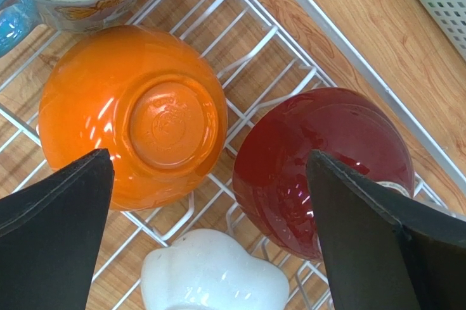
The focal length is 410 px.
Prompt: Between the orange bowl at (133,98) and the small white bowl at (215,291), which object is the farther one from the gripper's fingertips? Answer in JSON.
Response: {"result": "small white bowl"}

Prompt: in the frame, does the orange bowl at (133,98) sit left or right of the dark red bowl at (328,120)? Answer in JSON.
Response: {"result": "left"}

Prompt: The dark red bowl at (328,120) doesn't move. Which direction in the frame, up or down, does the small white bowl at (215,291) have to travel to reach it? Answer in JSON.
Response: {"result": "up"}

